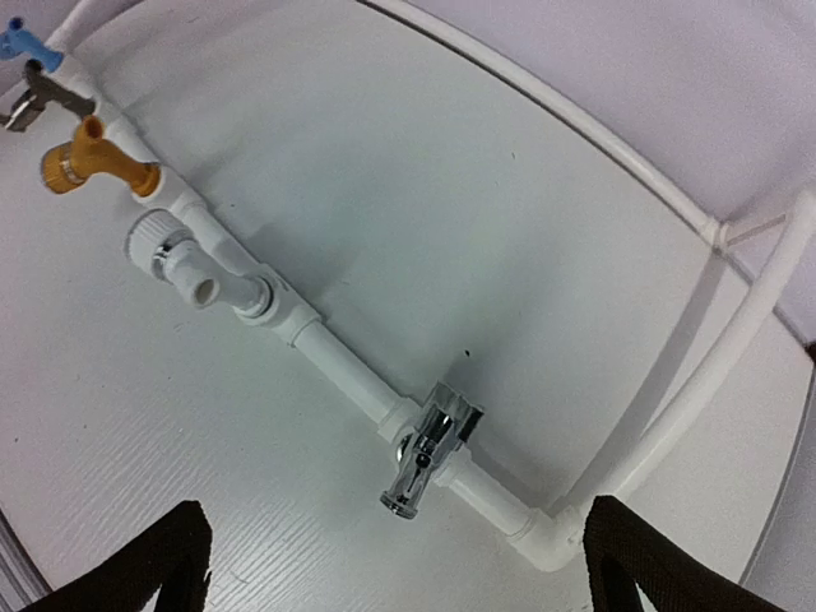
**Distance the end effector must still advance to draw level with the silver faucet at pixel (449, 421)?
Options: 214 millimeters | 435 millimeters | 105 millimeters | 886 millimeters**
105 millimeters

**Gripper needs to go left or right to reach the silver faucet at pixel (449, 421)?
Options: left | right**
right

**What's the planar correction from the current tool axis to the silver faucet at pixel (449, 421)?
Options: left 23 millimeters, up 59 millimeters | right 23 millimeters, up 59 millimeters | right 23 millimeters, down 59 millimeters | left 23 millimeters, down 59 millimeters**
right 23 millimeters, down 59 millimeters

